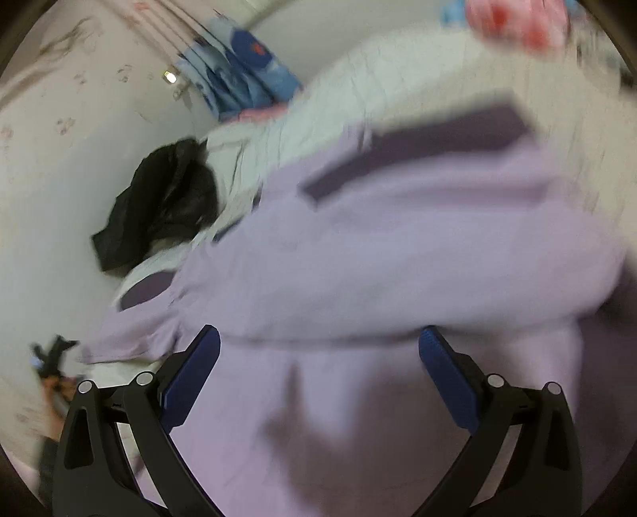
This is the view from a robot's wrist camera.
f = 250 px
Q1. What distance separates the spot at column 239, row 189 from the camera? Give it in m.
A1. 0.548 m

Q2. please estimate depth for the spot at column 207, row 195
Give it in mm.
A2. 634 mm

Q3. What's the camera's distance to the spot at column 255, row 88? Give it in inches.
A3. 27.6 in

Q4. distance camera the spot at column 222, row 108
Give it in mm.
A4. 770 mm

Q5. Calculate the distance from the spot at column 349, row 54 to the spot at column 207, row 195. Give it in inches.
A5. 23.8 in

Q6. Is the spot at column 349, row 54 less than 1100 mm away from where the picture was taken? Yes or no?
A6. yes

